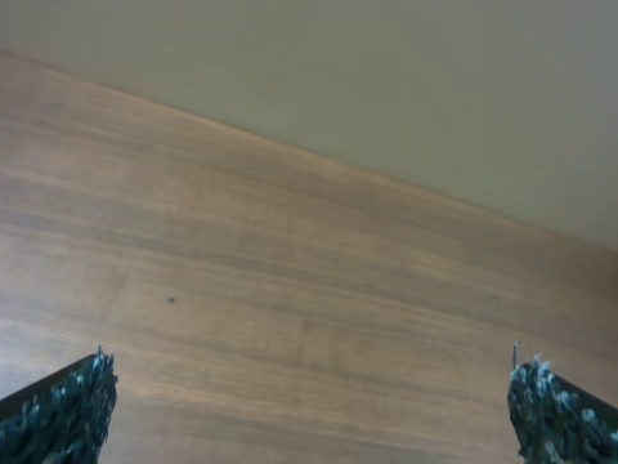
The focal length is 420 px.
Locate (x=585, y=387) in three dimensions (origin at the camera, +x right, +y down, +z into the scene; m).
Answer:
(0.312, 0.175, 0.459)

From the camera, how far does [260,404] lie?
32.8 centimetres

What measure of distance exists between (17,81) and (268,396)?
1.528 feet

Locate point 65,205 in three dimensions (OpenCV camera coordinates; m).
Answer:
(-0.230, -0.025, 0.397)

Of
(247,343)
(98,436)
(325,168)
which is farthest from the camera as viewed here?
(325,168)

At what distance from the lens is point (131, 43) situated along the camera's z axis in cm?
51.2

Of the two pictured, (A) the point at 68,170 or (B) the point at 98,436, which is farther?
(A) the point at 68,170

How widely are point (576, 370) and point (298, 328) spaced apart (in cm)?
33.9

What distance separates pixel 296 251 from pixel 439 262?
0.193 m

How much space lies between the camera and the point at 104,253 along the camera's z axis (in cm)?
37.6

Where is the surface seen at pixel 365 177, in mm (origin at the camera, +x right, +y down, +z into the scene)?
(81, -79, 603)

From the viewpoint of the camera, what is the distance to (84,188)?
16.45 inches

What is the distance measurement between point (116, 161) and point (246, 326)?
0.240m

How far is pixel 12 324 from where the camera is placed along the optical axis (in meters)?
0.309

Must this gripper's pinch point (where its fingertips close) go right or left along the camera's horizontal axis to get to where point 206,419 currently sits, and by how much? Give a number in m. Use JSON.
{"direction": "left", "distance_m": 0.077}

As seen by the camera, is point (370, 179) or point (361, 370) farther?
point (370, 179)

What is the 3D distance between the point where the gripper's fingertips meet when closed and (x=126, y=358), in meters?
0.271

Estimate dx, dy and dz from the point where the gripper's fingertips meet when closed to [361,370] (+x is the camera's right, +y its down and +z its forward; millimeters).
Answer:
(46, 92, 284)

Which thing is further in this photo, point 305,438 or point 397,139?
point 397,139

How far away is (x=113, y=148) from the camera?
0.471 meters

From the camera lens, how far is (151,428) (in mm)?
292

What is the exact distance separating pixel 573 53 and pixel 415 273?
32.8 centimetres

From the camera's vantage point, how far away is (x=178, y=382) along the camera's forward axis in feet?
1.047

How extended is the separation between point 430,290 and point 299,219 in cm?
17.4

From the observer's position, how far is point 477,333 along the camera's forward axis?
0.461 meters

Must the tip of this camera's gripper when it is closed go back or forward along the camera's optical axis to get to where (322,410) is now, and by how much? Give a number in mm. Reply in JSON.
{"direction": "forward", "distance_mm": 246}

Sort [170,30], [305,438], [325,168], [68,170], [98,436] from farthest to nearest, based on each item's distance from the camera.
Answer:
[325,168] → [170,30] → [68,170] → [305,438] → [98,436]
